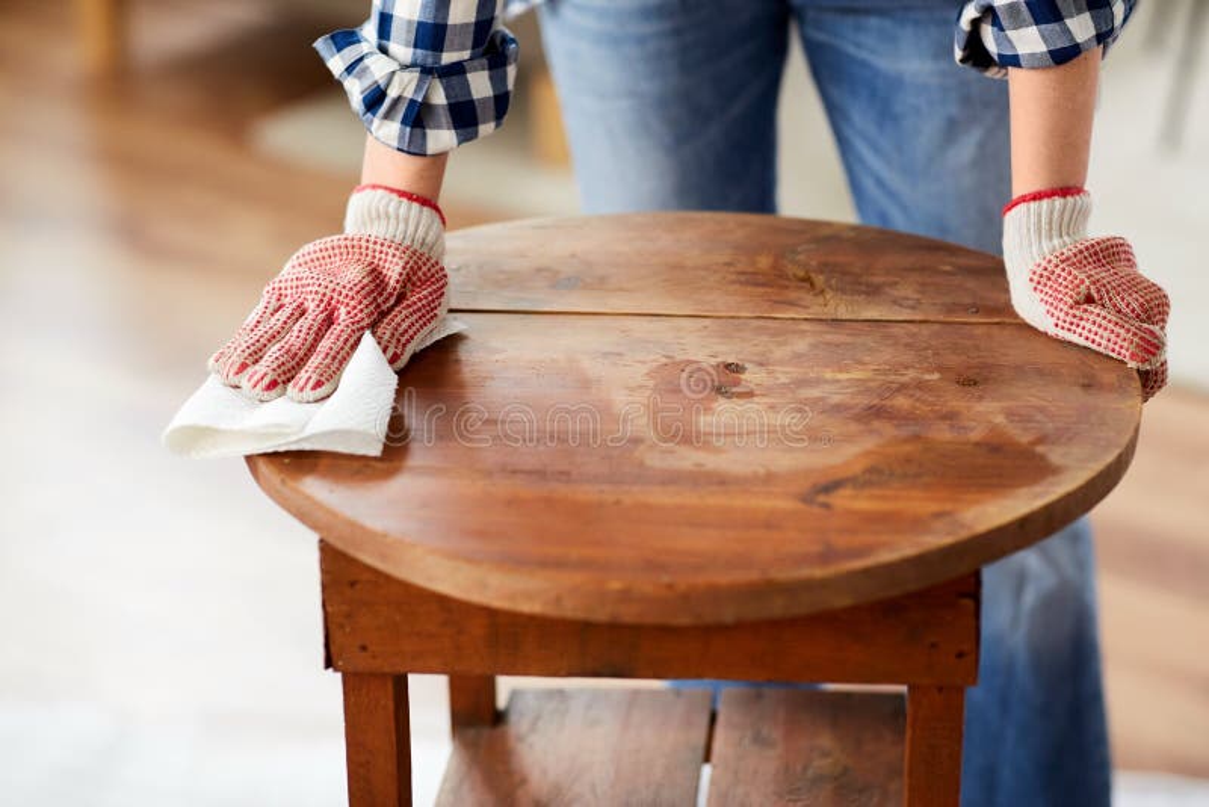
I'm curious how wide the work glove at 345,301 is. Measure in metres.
Approximately 0.10 meters.
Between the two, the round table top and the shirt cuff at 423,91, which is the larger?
Larger one: the round table top.
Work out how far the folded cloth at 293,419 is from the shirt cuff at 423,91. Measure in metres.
approx 0.26 meters
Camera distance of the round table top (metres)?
Its depth is about 1.46 meters.
